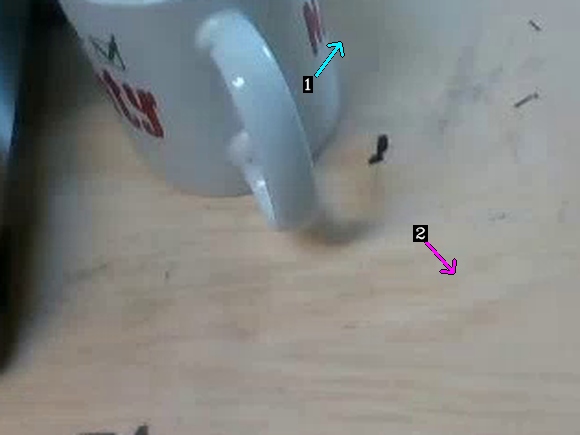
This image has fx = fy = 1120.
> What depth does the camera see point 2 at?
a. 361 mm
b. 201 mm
a.
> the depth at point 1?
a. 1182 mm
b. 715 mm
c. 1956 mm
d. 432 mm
d.
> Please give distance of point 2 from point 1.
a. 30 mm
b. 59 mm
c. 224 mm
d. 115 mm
d.
